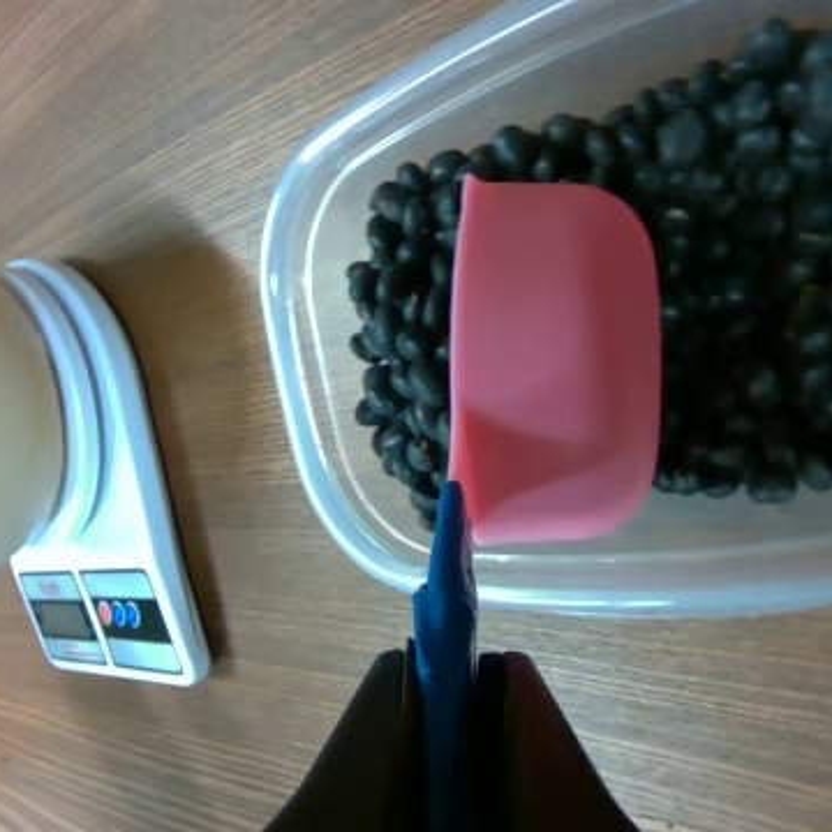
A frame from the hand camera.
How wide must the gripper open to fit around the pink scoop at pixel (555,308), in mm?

38 mm

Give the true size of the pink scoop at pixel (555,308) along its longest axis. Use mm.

66 mm

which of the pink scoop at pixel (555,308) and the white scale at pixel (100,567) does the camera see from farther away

The white scale

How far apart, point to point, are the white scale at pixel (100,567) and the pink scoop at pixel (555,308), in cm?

32.3 cm

